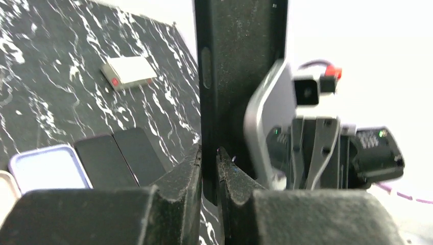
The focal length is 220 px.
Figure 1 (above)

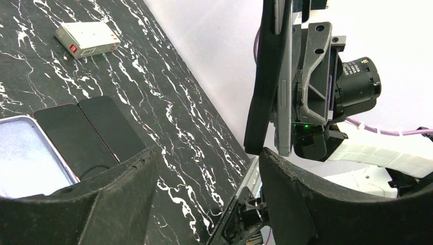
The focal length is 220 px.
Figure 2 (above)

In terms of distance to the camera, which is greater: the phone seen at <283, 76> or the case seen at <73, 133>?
Farther: the case
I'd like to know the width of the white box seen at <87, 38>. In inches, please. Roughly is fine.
roughly 3 inches
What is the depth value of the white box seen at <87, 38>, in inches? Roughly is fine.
Depth: 16 inches.
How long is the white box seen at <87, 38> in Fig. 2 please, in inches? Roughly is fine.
Looks like 5 inches.
